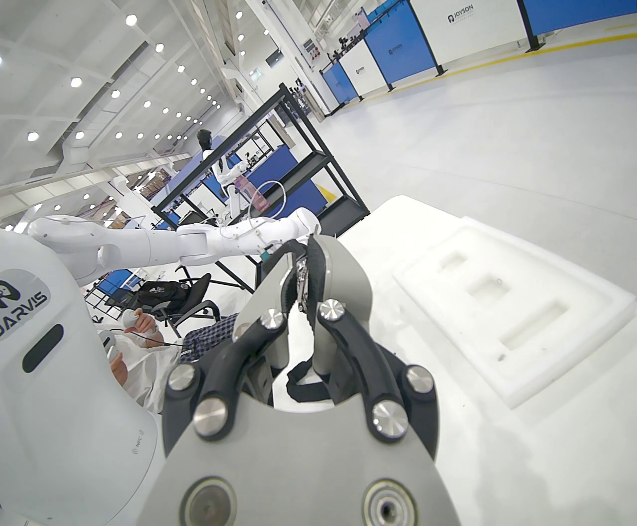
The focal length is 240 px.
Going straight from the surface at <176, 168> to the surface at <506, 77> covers 6241 mm.
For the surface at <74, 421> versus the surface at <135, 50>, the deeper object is the surface at <135, 50>.
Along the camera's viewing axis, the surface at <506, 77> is 2202 mm out.
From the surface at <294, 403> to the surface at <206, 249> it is 406 mm.
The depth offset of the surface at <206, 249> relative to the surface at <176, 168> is -5069 mm.
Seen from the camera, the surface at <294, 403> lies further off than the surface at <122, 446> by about 161 mm.
